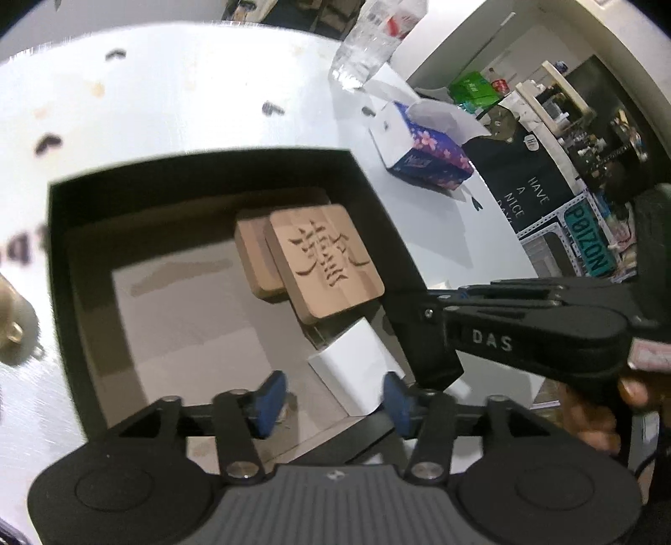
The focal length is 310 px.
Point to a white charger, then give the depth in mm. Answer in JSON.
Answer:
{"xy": [356, 369], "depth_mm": 193}

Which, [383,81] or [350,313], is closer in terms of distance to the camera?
[350,313]

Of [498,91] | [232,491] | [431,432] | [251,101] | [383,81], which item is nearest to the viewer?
[232,491]

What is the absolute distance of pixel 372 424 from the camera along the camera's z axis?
17.2 centimetres

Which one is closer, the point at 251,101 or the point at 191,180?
the point at 191,180

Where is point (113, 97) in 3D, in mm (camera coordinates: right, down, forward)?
(-215, -201, 194)

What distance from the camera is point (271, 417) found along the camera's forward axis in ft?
0.35

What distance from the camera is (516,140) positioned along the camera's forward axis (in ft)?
3.86

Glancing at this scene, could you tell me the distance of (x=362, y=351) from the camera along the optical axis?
0.652ft

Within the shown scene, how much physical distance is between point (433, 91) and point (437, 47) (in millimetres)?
322

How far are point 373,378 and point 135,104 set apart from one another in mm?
320

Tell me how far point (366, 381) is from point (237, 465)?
13.8 centimetres

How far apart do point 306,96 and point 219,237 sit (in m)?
0.25

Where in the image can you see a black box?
(58, 251)

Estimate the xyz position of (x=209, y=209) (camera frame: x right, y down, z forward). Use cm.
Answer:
(-8.6, -6.5, 19.6)

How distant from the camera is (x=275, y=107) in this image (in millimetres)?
290

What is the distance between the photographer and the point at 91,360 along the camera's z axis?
13.6 cm

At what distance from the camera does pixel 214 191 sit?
7.18 inches

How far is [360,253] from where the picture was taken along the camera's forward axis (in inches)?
8.48
